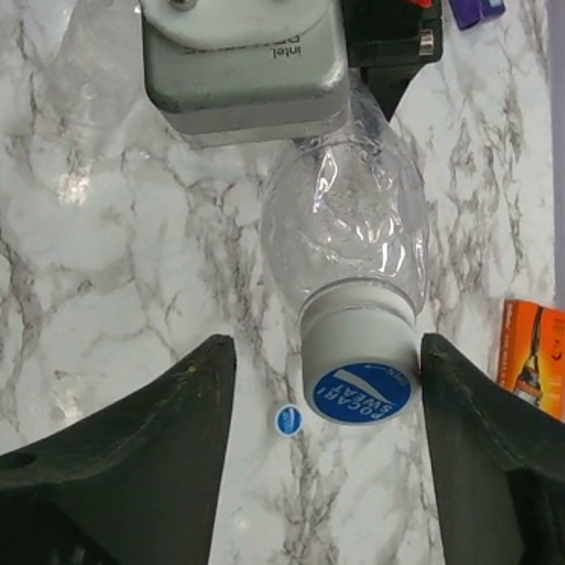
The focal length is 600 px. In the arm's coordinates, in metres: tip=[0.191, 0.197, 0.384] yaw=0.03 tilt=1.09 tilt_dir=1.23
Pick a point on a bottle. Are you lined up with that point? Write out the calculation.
Bottle: at (344, 207)
Where the gripper would land if it went straight down: (326, 349)
Offset right in the image ~ 0.010 m
Offset up in the image ~ 0.039 m
Image right, in the arm's axes = (cos(yaw), sin(yaw)) = (cos(0.03), sin(0.03)) = (1.000, 0.030)
Image up, in the arm's axes = (-sin(yaw), cos(yaw)) = (-0.030, 1.000)
Move = offset right * image right + offset up * image up = 0.010 * (1.000, 0.030) + 0.039 * (-0.030, 1.000) = (0.009, 0.039) m
Target = tip + move = (0.191, 0.197) + (0.009, 0.039) = (0.200, 0.236) m
Distance to move = sqrt(0.009**2 + 0.039**2) = 0.040 m
Lined up (within 0.02 m)? 0.040 >= 0.02, so no
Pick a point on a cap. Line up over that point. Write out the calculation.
Cap: at (357, 321)
Where the gripper would land if it went straight down: (326, 349)
Offset right in the image ~ 0.004 m
Offset up in the image ~ 0.007 m
Image right, in the arm's axes = (cos(yaw), sin(yaw)) = (cos(0.03), sin(0.03)) = (1.000, 0.030)
Image up, in the arm's axes = (-sin(yaw), cos(yaw)) = (-0.030, 1.000)
Move = offset right * image right + offset up * image up = 0.004 * (1.000, 0.030) + 0.007 * (-0.030, 1.000) = (0.004, 0.007) m
Target = tip + move = (0.191, 0.197) + (0.004, 0.007) = (0.195, 0.204) m
Distance to move = sqrt(0.004**2 + 0.007**2) = 0.008 m
Lined up already (within 0.02 m)? 0.008 < 0.02, so yes
